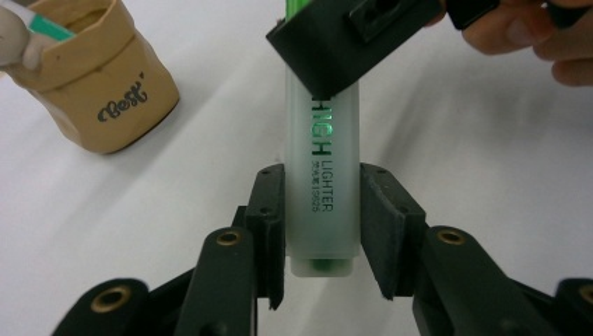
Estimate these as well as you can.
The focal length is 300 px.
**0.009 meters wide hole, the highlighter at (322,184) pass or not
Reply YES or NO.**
NO.

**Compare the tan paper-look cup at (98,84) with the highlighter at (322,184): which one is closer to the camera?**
The highlighter.

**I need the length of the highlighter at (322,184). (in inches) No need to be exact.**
2 inches.

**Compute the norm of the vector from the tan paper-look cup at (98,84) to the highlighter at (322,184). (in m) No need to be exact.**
0.16 meters.

